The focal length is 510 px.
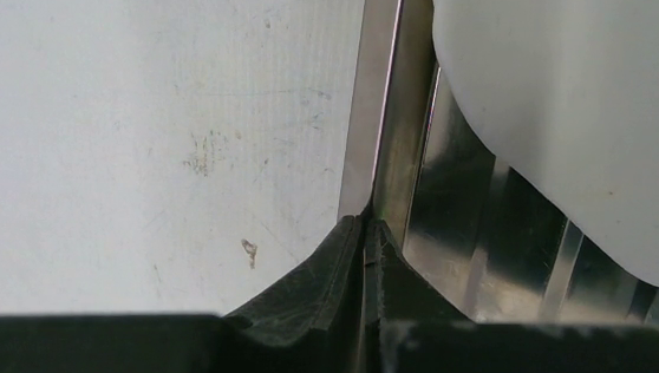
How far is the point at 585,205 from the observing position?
0.12 metres

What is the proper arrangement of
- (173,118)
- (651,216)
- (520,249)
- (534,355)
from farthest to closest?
(173,118)
(520,249)
(651,216)
(534,355)

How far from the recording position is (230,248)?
19.7cm

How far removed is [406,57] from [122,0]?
0.360 feet

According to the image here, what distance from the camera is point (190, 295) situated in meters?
0.22

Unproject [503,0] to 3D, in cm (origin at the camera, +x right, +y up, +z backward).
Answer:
(4.0, 4.2, -11.1)

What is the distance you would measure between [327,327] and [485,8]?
0.267 ft

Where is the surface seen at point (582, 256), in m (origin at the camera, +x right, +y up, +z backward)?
(0.068, -0.019, -0.131)

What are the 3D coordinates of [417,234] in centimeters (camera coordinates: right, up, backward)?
(2.7, -1.4, -15.4)

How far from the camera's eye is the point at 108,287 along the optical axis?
241 millimetres

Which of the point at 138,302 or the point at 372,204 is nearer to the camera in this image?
the point at 372,204

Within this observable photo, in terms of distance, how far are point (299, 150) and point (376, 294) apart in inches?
3.39

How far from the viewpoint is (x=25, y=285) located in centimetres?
27.4

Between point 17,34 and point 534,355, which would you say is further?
point 17,34

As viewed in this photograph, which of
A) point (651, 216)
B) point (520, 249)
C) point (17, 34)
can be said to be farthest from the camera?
point (17, 34)

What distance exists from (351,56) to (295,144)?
1.40 inches

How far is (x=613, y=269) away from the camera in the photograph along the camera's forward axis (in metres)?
0.13

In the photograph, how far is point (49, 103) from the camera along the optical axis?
8.77 inches

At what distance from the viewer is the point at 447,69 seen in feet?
0.41

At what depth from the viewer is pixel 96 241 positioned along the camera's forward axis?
0.23 m

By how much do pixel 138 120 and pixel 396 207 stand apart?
0.351ft

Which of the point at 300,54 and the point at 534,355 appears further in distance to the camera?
the point at 300,54

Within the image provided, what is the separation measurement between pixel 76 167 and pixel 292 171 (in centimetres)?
10.9
